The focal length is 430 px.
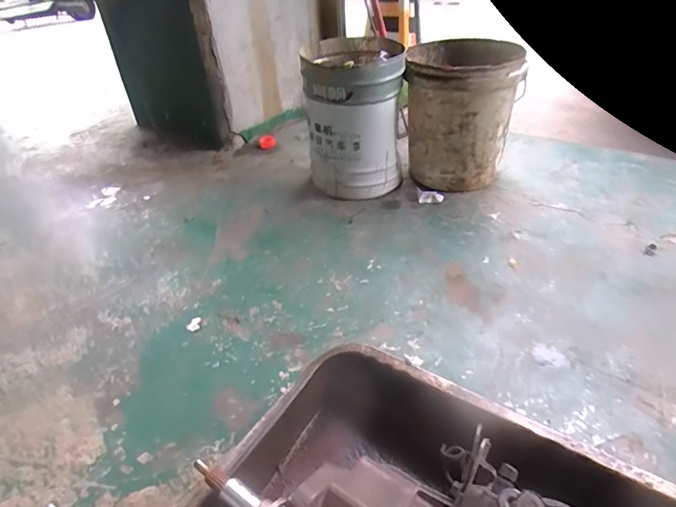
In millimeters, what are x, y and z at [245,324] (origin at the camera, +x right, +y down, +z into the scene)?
(-174, 134, 816)

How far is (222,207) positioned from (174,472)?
0.685m

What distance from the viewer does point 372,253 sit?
946 millimetres

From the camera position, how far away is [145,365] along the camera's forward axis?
75.2 centimetres

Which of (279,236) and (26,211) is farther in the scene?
(26,211)

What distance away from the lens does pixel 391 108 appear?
996 millimetres

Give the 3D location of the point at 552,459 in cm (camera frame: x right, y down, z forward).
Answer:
(24.4, 23.4, 49.2)

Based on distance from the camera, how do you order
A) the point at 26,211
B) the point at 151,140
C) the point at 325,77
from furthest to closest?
1. the point at 151,140
2. the point at 26,211
3. the point at 325,77

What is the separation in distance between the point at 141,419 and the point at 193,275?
34.4 centimetres

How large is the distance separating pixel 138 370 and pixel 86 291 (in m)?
0.284

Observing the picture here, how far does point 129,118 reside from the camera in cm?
156.3

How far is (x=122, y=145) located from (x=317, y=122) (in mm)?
813

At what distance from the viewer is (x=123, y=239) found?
1057 millimetres

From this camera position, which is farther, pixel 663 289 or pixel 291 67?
pixel 291 67

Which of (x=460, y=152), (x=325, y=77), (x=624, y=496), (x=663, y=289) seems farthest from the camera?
(x=460, y=152)

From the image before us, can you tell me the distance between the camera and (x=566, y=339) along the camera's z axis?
730 mm

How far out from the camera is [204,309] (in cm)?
85.6

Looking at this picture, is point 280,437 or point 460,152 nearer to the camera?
point 280,437

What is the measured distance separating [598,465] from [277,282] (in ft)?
1.997

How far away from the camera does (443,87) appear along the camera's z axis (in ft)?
3.170

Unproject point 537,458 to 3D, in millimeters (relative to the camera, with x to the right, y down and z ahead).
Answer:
(230, 236, 498)

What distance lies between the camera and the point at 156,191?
1217 mm

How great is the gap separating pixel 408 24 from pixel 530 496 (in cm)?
156.6
